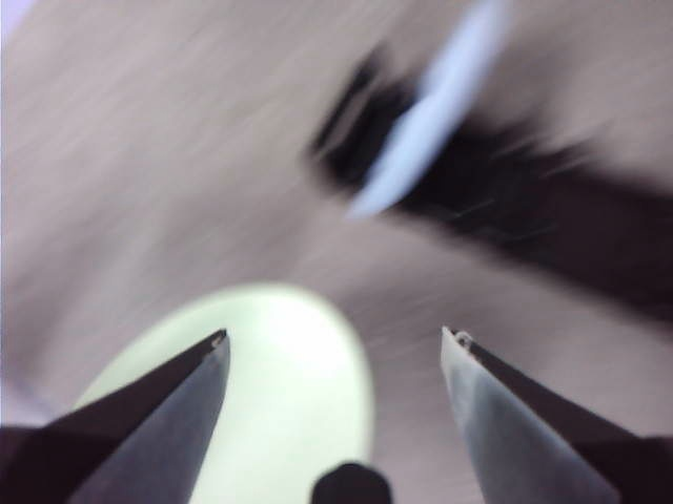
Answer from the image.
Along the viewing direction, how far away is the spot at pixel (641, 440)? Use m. 0.073 meters
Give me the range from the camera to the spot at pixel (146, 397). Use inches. 3.5 inches
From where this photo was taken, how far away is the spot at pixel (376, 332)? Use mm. 463 millimeters
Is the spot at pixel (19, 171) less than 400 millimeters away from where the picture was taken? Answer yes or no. No
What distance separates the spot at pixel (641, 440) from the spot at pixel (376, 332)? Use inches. 15.5 inches
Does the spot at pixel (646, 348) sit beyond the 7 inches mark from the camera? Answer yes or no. Yes
